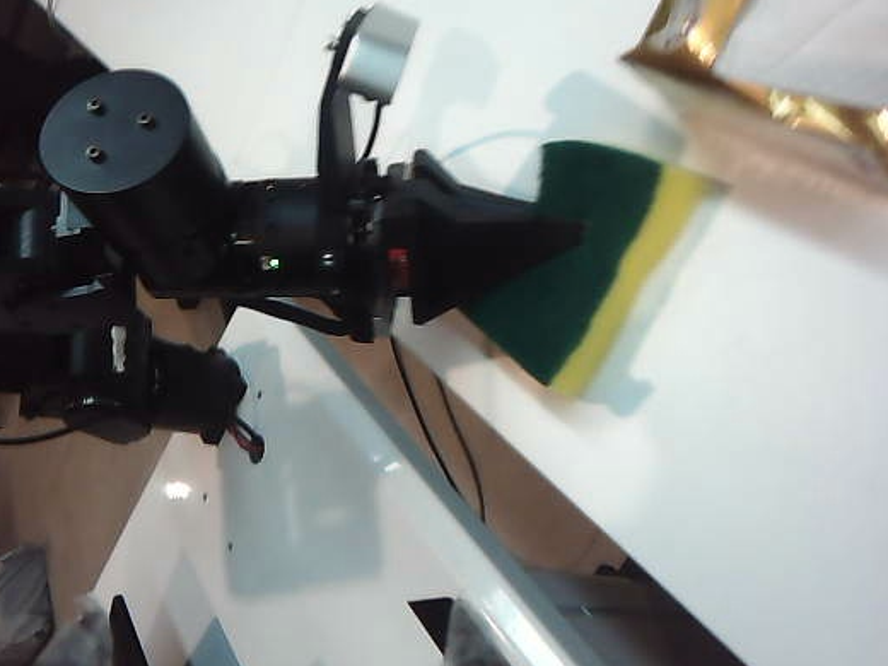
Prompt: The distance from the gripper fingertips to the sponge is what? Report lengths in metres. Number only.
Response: 0.274

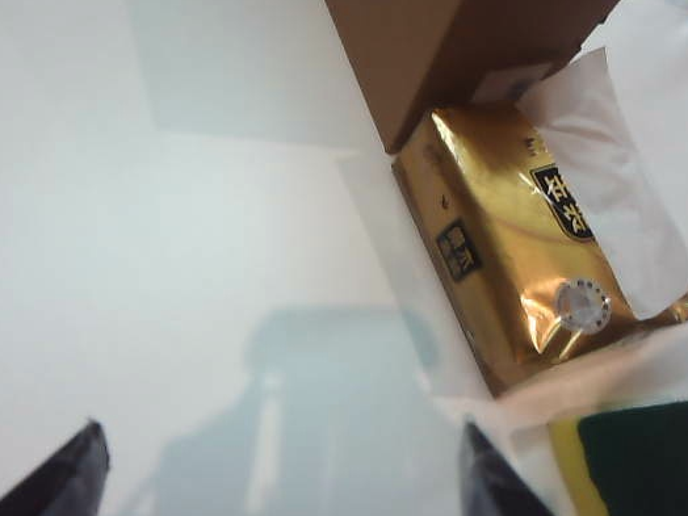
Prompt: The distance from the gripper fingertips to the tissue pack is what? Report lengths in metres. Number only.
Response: 0.192

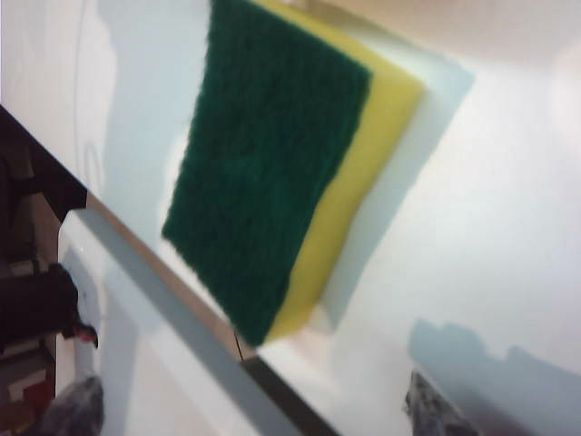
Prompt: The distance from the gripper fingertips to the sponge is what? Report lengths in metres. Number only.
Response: 0.071

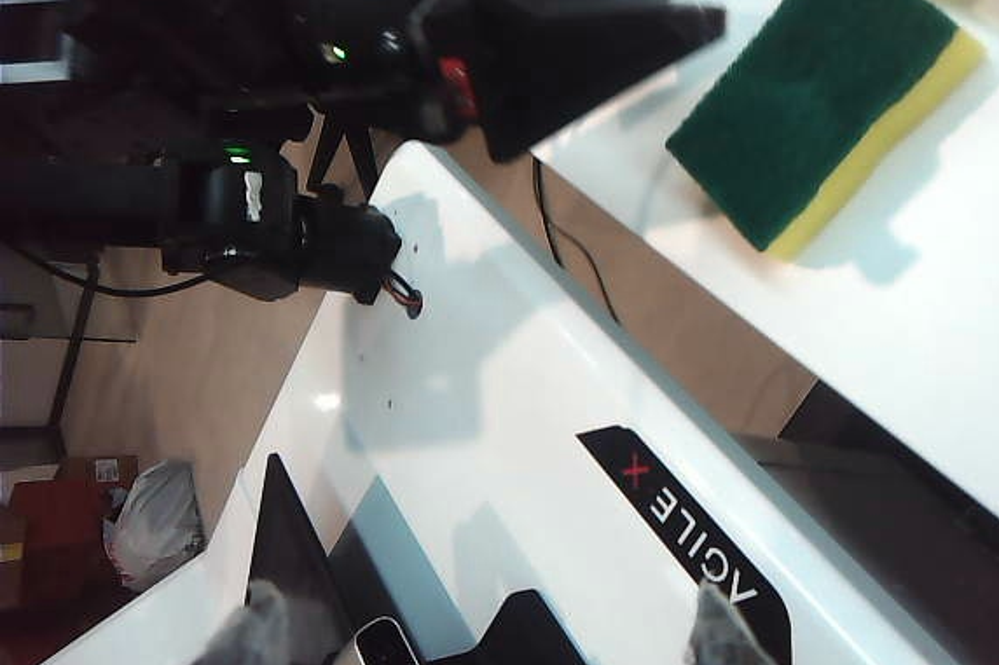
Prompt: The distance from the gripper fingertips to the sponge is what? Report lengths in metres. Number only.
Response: 0.251

